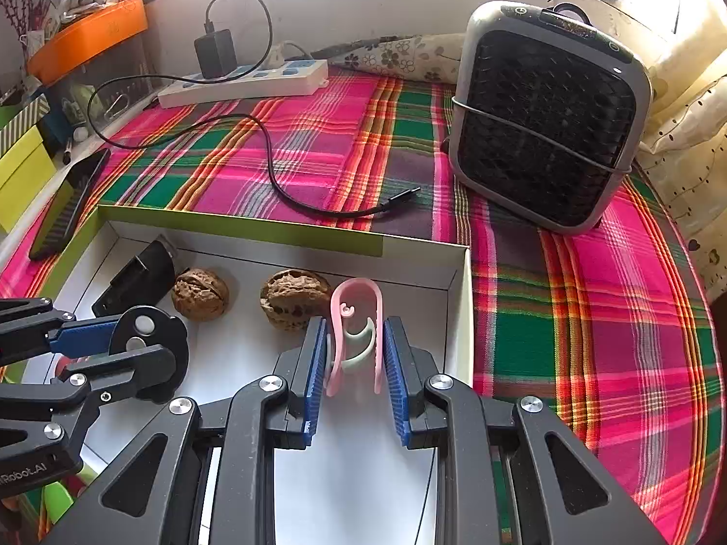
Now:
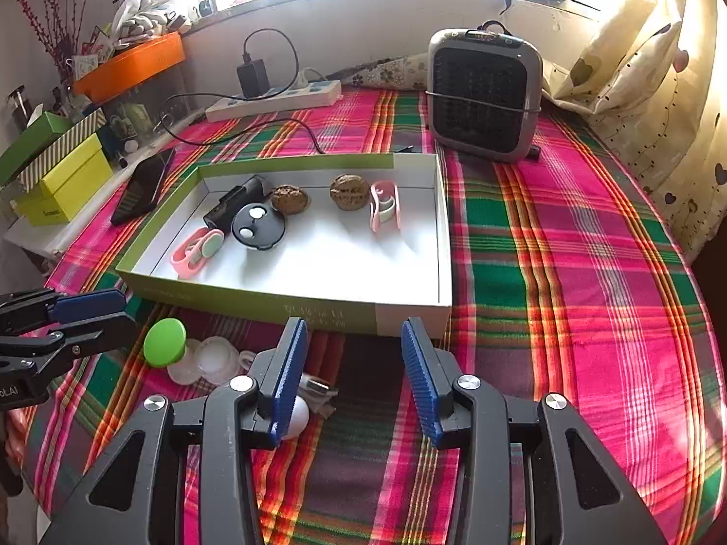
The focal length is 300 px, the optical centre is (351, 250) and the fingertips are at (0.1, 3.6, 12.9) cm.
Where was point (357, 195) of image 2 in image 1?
[304, 320]
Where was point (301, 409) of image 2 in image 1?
out of view
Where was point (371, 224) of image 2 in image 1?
[326, 383]
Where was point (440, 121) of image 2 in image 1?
[472, 155]
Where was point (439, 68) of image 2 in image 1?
[485, 65]
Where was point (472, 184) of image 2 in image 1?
[510, 281]
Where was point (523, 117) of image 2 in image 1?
[610, 179]
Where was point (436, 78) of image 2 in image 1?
[476, 80]
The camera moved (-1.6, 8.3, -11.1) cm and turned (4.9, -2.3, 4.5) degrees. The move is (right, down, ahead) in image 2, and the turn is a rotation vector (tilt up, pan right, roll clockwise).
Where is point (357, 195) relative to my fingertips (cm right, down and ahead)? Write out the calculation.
In image 1: (304, 320)
Lens distortion: small
Without the rotation = (304, 320) rotated by (-4.9, 2.3, -4.5) degrees = (322, 350)
Parallax in y = 350 - 195 = 155 px
Pixels from centre = 350 - 250 = 100 px
Depth = (focal length * move down - pixels from centre * move ahead) / parallax = (300 * 8.3 - 100 * (-11.1)) / 155 = (2490 - (-1110)) / 155 = 3600 / 155 = 23.2 cm
Right of the camera = (x - centre x) * depth / focal length = (357 - 351) * 23.2 / 300 = 0.5 cm
Down from the camera = (y - centre y) * depth / focal length = (195 - 250) * 23.2 / 300 = -4.3 cm
From the fingertips = (right, down, depth) - fingertips = (0.5, -4.3, 23.2) - (0.1, 3.6, 12.9) = (0.4, -7.9, 10.3) cm
Would closing now pinch that exact spot? no
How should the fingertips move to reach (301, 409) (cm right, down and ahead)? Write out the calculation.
In image 1: out of view, so can't triangulate
Depth ~ 12.7 cm
Right of the camera ~ -2.4 cm
Down from the camera ~ 7.6 cm
From the fingertips = (right, down, depth) - fingertips = (-2.4, 7.6, 12.7) - (0.1, 3.6, 12.9) = (-2.5, 4.0, -0.2) cm
Would closing now pinch that exact spot? no
